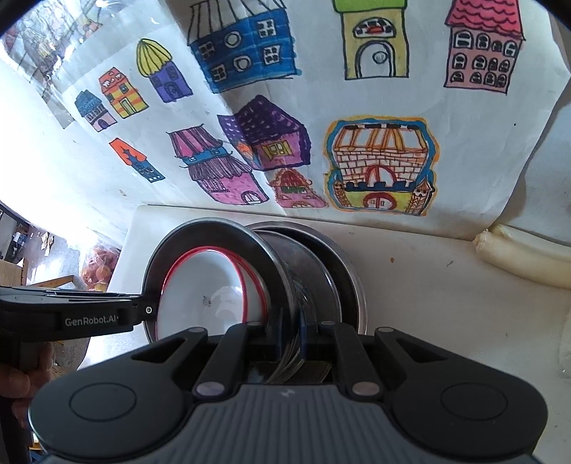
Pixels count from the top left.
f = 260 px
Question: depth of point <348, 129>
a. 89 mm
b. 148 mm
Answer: b.

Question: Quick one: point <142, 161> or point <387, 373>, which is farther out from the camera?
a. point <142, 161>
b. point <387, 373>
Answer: a.

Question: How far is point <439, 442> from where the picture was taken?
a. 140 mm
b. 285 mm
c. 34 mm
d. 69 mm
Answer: c.

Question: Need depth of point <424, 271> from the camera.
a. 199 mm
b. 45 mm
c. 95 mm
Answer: a.

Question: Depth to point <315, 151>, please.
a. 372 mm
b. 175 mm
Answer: b.

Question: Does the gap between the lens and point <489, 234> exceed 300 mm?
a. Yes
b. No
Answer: b.

